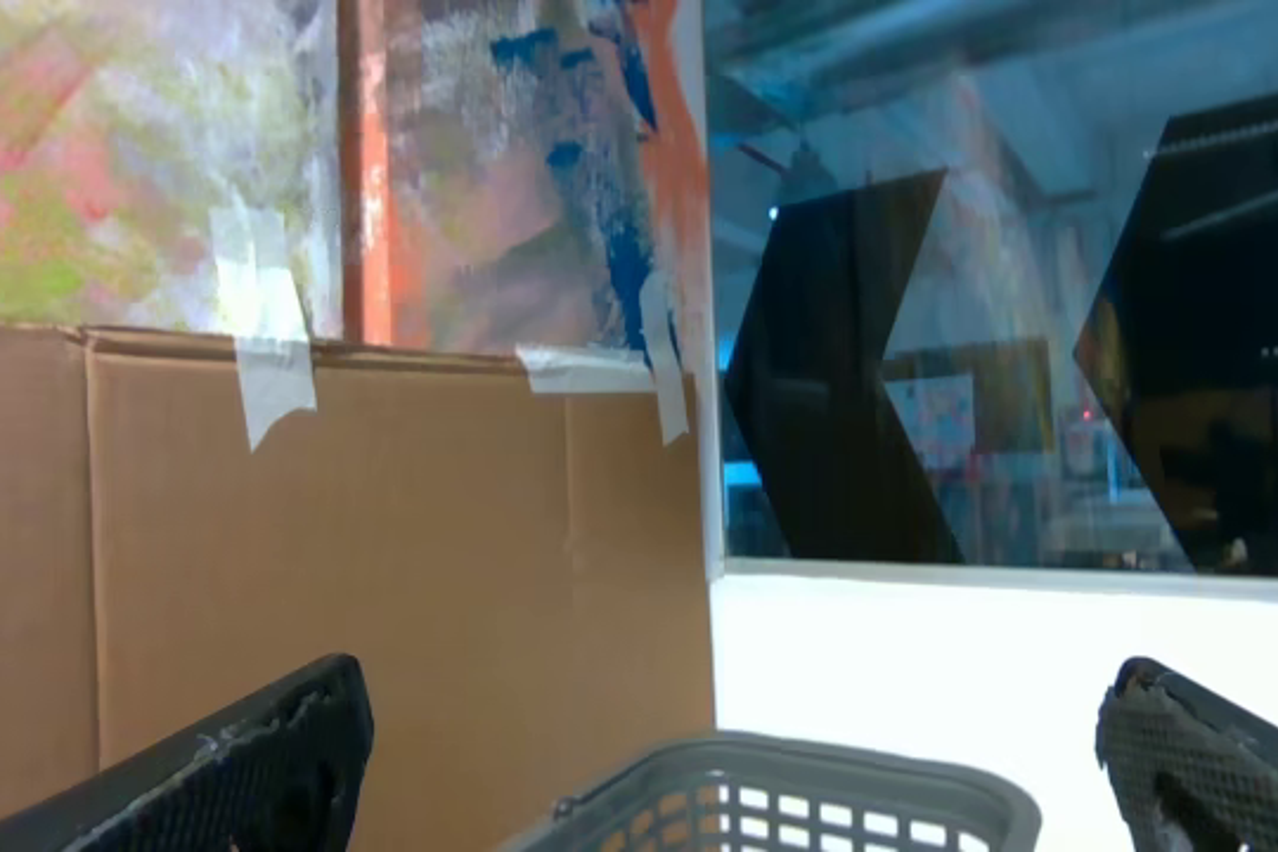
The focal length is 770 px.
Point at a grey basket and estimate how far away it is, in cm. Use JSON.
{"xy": [732, 791], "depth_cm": 60.2}
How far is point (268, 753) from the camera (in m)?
0.081
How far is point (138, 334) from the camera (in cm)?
44.9
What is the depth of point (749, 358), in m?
0.911
